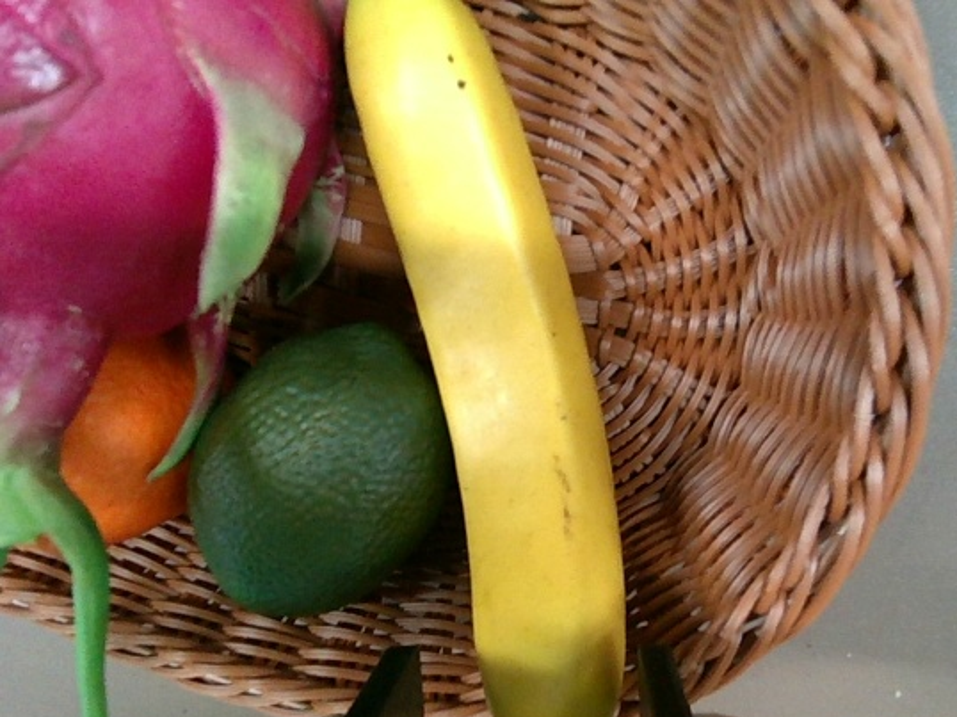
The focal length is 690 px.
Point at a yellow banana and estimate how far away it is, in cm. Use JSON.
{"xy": [449, 152], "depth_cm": 13.9}
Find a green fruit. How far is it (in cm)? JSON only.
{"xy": [322, 467], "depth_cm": 16.3}
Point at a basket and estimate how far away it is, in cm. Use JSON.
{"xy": [744, 159], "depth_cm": 17.2}
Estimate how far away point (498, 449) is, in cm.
14.6
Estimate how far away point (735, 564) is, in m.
0.16
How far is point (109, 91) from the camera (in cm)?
12.2
